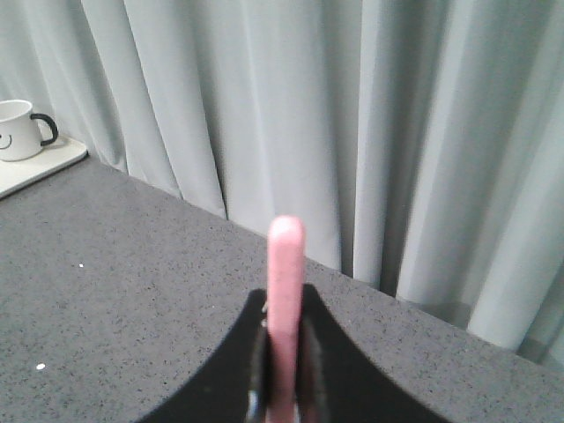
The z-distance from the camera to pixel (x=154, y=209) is 27.0 inches.
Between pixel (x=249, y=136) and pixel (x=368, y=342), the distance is 11.1 inches.
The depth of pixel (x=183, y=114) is 22.3 inches.
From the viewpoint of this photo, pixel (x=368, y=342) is 18.9 inches away.
